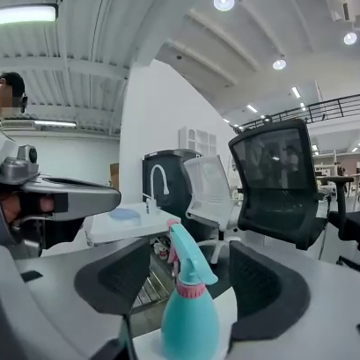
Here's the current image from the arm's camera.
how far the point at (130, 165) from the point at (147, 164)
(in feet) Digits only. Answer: 0.7
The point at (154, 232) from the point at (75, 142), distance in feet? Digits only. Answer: 15.3
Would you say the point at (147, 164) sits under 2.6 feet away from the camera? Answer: No
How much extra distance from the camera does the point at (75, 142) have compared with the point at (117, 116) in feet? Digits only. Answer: 2.3
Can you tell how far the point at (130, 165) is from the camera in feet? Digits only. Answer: 4.8
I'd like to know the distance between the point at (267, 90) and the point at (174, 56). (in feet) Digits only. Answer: 12.8
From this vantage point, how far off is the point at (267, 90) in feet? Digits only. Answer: 13.3
